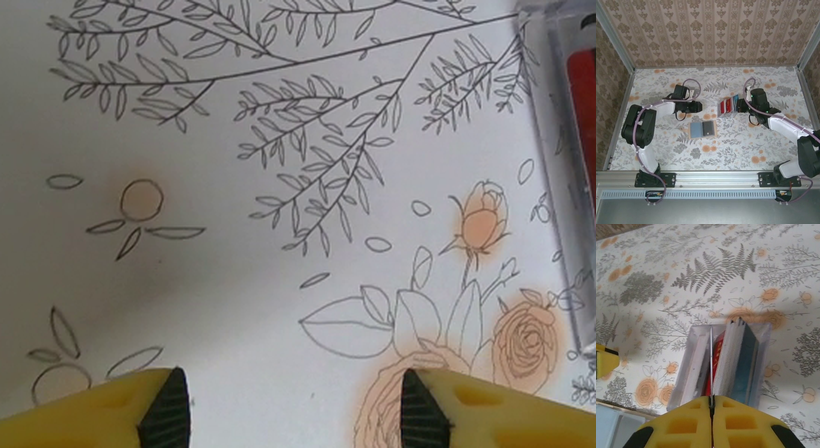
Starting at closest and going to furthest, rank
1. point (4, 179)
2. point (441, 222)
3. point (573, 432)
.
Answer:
point (573, 432)
point (4, 179)
point (441, 222)

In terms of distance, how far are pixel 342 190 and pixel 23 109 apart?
0.069 m

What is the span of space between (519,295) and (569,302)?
0.022 meters

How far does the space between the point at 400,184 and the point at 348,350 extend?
0.136 ft

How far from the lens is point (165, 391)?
0.082 metres

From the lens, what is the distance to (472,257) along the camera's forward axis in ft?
0.513

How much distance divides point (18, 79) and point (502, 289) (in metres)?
0.129

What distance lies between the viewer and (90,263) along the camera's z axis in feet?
0.358

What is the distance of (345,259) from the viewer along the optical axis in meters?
0.137

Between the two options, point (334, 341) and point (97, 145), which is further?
point (334, 341)

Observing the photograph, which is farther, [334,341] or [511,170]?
[511,170]

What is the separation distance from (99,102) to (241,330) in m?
0.054

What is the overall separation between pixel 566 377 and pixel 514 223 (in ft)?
0.164

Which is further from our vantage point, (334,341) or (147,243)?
(334,341)

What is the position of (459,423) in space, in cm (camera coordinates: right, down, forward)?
(1.9, 2.4, 7.2)

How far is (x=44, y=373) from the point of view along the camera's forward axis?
0.106 meters

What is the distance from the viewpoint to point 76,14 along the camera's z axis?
0.106m

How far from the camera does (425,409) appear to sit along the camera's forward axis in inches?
3.18

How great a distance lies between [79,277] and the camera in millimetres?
108

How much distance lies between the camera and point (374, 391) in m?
0.142

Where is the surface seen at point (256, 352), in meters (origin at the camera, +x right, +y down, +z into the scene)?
(-0.009, 0.027, 0.126)

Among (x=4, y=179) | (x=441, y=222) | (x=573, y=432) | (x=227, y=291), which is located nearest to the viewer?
(x=573, y=432)

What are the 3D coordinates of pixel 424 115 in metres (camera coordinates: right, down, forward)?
(0.032, -0.027, 0.147)
